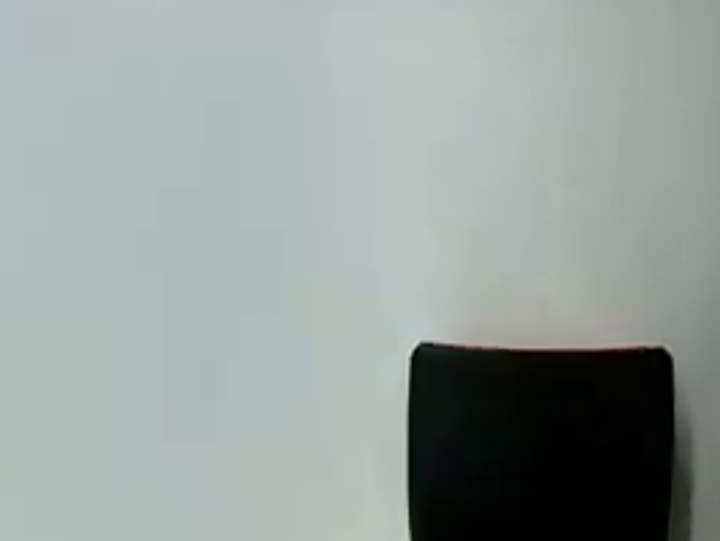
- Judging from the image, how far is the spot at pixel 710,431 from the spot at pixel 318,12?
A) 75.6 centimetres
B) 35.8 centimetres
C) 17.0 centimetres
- C
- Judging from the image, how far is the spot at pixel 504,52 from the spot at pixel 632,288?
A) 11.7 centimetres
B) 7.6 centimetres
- B
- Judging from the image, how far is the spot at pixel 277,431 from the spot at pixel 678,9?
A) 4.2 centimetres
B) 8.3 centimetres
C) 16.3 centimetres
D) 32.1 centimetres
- C
